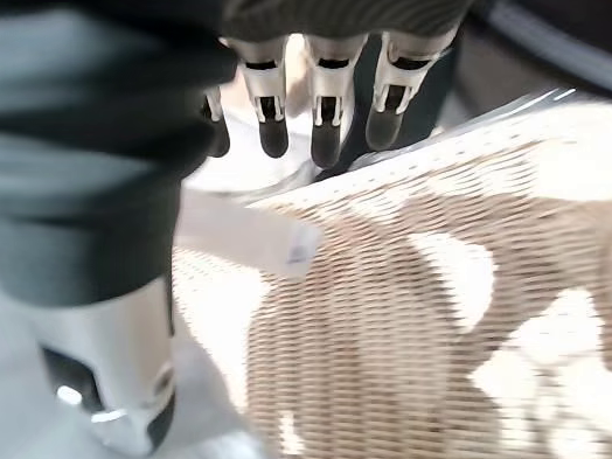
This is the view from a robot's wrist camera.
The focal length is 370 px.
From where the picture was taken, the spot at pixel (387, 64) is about 13 cm away.
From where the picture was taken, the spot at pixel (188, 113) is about 6 cm away.
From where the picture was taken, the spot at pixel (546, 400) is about 22 cm away.
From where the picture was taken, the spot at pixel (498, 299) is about 25 cm away.
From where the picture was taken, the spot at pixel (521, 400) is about 23 cm away.
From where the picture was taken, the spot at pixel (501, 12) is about 26 cm away.
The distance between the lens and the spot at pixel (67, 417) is 13 cm.
